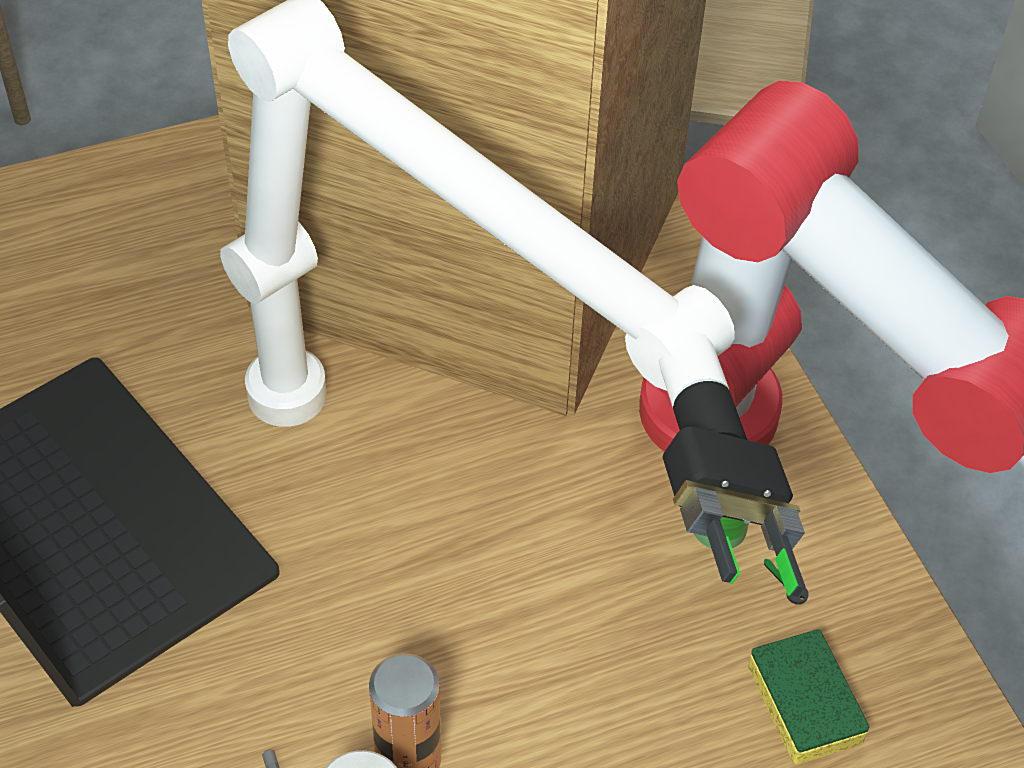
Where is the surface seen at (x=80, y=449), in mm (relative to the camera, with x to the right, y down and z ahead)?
(-393, 60, 1587)

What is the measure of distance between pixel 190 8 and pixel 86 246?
59.03 inches

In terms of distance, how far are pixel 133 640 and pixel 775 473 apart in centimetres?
58.5

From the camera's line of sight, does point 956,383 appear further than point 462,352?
No

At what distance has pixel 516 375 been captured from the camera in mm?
1618

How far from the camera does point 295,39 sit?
1220 mm

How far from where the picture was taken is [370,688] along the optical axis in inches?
51.67

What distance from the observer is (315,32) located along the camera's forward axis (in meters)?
1.23

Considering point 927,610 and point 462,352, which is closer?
point 927,610

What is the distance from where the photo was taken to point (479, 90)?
4.455 feet

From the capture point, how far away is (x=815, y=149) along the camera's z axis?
1339 mm

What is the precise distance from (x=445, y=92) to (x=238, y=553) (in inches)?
17.58

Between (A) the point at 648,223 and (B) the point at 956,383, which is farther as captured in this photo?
(A) the point at 648,223

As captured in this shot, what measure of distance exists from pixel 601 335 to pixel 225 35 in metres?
0.46

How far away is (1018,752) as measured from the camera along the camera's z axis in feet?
4.71

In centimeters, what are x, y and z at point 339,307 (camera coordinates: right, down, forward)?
(-16.2, -7.2, 164.3)

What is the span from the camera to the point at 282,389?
159.9 centimetres

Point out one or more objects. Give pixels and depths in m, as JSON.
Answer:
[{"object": "can", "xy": [406, 711], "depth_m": 1.300}]
